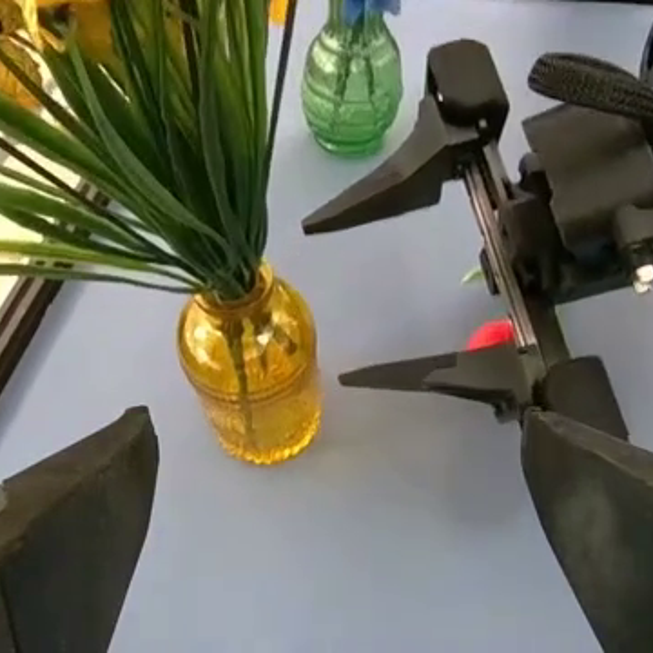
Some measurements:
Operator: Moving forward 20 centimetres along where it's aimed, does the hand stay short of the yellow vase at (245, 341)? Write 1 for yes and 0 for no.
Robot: 0
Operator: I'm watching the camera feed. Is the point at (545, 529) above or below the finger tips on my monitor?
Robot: The point at (545, 529) appears below the finger tips in the photo.
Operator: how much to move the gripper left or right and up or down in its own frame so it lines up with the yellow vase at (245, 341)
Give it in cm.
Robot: Aligning the claw with the yellow vase at (245, 341) in the gripper frame takes 2.9 centimetres left and 3.1 centimetres down.
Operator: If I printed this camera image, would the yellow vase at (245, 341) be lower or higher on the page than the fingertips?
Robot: In the camera image, the yellow vase at (245, 341) appears higher than the fingertips.
